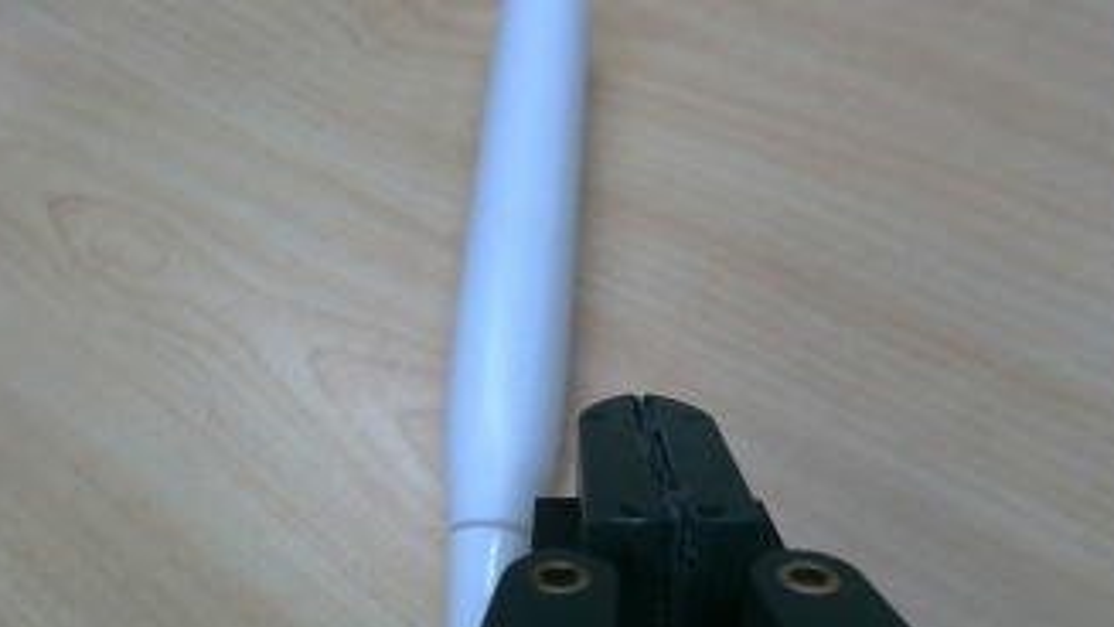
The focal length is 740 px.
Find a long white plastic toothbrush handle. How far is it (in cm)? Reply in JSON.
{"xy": [519, 291], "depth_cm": 16.0}
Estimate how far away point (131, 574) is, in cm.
15.2
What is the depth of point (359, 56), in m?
0.22
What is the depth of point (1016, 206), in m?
0.18
